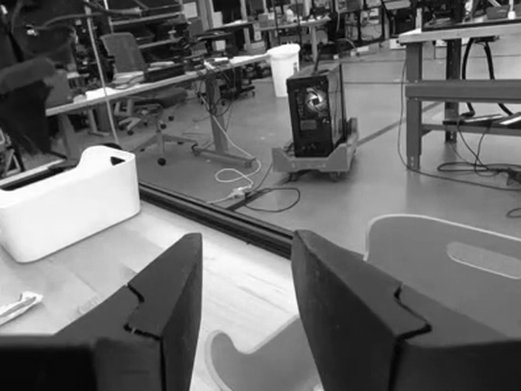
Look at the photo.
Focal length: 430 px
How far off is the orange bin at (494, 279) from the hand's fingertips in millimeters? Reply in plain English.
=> I estimate 251 millimeters.
